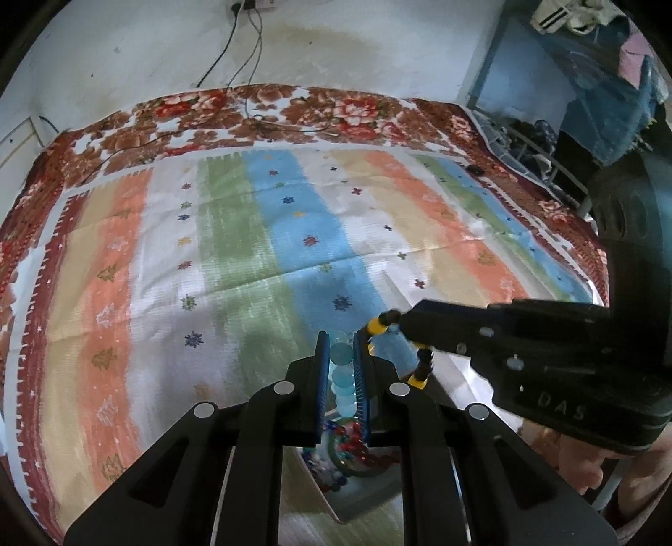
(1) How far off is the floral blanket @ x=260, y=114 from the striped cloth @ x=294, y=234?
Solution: around 598 mm
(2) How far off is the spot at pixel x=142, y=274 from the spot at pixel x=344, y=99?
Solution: around 883 mm
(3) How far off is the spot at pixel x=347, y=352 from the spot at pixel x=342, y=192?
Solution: around 435 mm
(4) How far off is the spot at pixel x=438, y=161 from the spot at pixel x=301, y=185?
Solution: around 542 mm
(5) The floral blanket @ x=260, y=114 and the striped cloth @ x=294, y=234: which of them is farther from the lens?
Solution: the floral blanket
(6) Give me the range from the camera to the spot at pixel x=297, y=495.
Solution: around 174 mm
